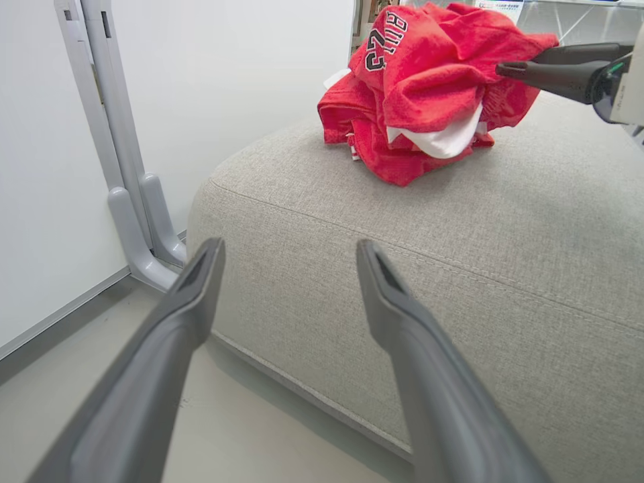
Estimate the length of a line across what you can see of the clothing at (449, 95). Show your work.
Actual size ≈ 15.5 cm
Endpoints: (366, 39), (498, 128)
Size in the image = √((498 - 366)² + (128 - 39)²) = 159 px
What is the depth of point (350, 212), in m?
0.310
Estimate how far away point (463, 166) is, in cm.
34.2
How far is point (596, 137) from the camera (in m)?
0.412
